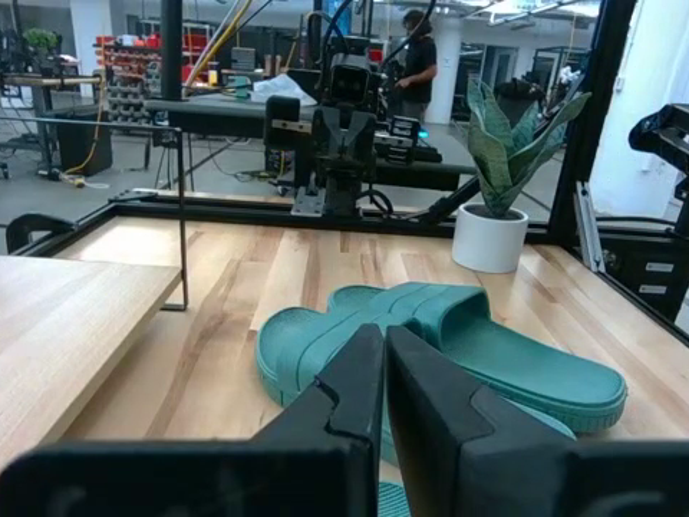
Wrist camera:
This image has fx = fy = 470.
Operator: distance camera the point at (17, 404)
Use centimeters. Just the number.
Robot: 27.8
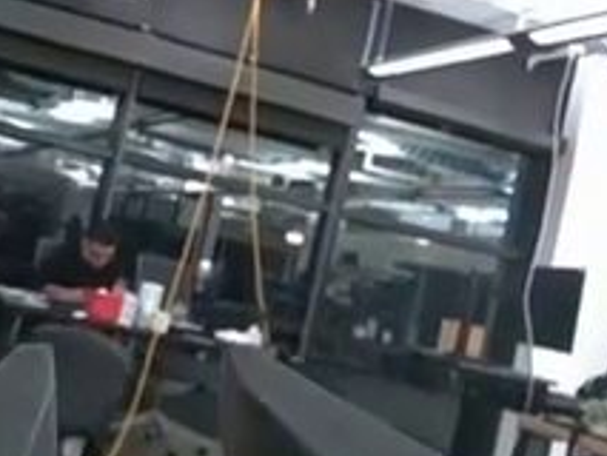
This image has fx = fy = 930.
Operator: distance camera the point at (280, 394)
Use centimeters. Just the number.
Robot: 9.2
